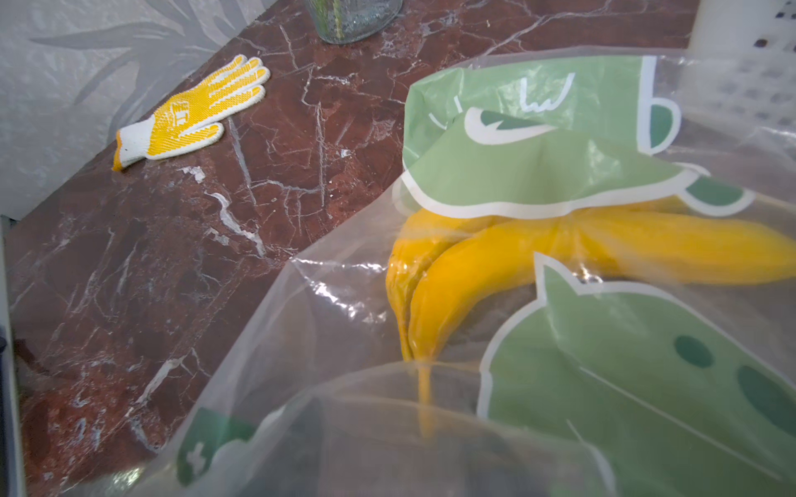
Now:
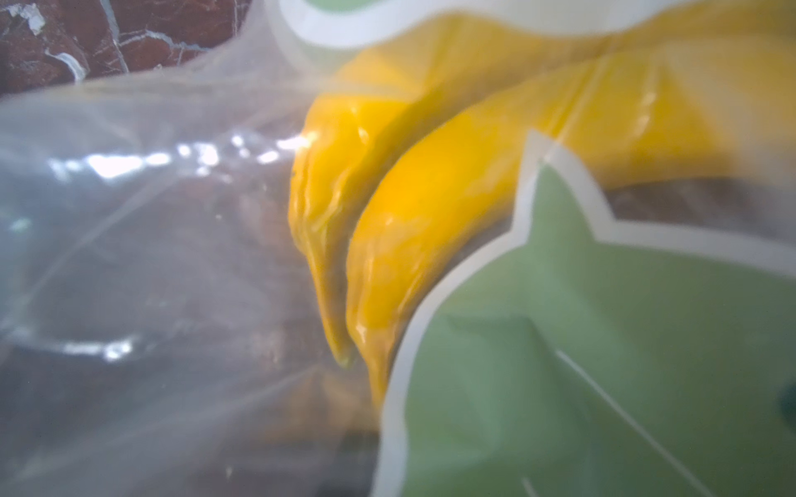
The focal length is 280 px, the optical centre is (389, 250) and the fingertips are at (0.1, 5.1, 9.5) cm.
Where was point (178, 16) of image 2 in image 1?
[287, 172]
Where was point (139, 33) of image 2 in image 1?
[263, 181]
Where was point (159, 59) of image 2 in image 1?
[275, 195]
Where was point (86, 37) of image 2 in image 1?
[230, 184]
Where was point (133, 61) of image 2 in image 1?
[259, 196]
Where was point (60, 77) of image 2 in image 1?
[213, 206]
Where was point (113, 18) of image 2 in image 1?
[248, 173]
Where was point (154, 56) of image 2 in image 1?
[272, 193]
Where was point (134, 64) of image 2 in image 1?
[259, 198]
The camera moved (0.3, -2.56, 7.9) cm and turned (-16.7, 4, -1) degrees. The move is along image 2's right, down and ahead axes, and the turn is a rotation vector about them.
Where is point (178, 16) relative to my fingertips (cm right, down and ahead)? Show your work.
In image 1: (287, 172)
Lens distortion: small
Without the rotation = (287, 172) rotated by (16.7, -4, 1) degrees = (250, 66)
Shift in x = 250 - 178 = 72 px
Pixels from centre = 250 - 389 = -139 px
Depth = (focal length * move right - pixels from centre * move ahead) / shift = (280 * 0.3 - (-139) * 7.9) / 72 = (84 - (-1098.1)) / 72 = 1182.1 / 72 = 16.4 cm
Right of the camera: about -12.4 cm
Down from the camera: about -12.8 cm
From the fingertips = (right, down, depth) - fingertips = (-12.4, -12.8, 16.4) - (0.1, 5.1, 9.5) = (-12.5, -17.9, 6.9) cm
Between the fingers? no
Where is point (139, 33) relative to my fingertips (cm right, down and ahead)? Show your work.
In image 1: (263, 181)
Lens distortion: small
Without the rotation = (263, 181) rotated by (16.7, -4, 1) degrees = (222, 77)
Shift in x = 222 - 139 = 83 px
Pixels from centre = 222 - 389 = -167 px
Depth = (focal length * move right - pixels from centre * move ahead) / shift = (280 * 0.3 - (-167) * 7.9) / 83 = (84 - (-1319.3)) / 83 = 1403.3 / 83 = 16.9 cm
Right of the camera: about -15.1 cm
Down from the camera: about -12.3 cm
From the fingertips = (right, down, depth) - fingertips = (-15.1, -12.3, 16.9) - (0.1, 5.1, 9.5) = (-15.2, -17.4, 7.4) cm
Between the fingers? no
